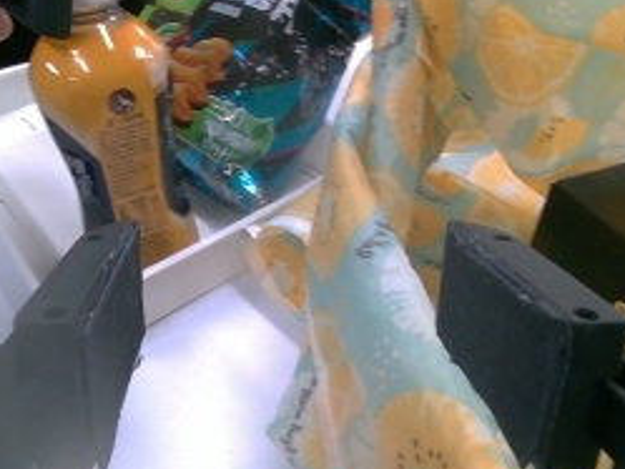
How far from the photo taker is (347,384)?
165 millimetres

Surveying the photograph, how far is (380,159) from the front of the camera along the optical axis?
201mm

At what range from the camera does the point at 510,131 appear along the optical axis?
26.1 cm

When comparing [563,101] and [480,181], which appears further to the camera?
[480,181]

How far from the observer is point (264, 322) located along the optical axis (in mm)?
272

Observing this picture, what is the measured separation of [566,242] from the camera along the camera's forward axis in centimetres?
26.5

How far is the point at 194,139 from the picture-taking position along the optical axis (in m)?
0.315

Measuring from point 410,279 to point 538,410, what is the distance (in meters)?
0.081

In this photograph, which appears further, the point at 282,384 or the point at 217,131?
the point at 217,131

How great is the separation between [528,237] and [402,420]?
0.207 m

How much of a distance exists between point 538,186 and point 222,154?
16.5 centimetres

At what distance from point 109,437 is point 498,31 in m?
0.209

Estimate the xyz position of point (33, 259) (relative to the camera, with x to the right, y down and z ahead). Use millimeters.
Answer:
(-166, 15, 307)

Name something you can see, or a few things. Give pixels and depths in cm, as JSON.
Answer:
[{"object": "label", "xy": [131, 161], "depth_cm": 23.2}]

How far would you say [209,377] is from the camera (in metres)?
0.246

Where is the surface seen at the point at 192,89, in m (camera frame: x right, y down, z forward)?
(-0.072, -0.087, 0.317)

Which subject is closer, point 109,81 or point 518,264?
point 518,264

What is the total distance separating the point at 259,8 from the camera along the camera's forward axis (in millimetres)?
303
